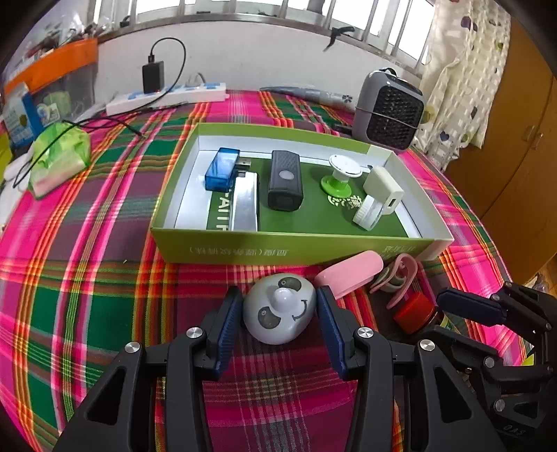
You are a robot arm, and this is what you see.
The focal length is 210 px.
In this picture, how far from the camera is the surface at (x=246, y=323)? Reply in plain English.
The surface at (x=246, y=323) lies at roughly 112mm from the camera.
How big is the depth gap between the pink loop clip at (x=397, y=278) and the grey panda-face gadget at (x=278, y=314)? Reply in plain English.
The depth of the pink loop clip at (x=397, y=278) exceeds that of the grey panda-face gadget at (x=278, y=314) by 36mm.
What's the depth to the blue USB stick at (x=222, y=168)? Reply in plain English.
The distance between the lens and the blue USB stick at (x=222, y=168) is 176mm.
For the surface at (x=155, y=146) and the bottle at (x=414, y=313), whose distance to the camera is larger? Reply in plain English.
Of the surface at (x=155, y=146) and the bottle at (x=414, y=313), the more distant from the viewpoint is the surface at (x=155, y=146).
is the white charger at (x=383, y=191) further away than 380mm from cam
No
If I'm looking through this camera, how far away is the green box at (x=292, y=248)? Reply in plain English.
Along the camera's viewing axis, the green box at (x=292, y=248) is 129mm out.
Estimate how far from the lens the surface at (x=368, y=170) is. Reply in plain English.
Seen from the camera, the surface at (x=368, y=170) lies at a depth of 252mm.
